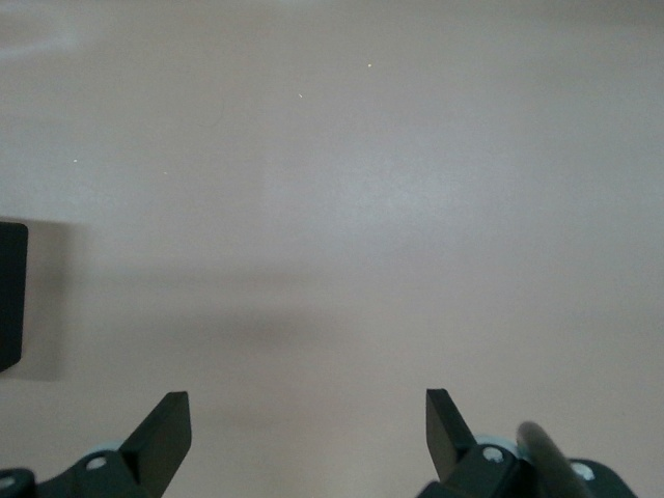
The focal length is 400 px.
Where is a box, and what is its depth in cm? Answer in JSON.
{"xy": [11, 296], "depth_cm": 60.1}
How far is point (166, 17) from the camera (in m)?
0.612
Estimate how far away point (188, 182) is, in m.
0.626
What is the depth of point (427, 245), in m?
0.639
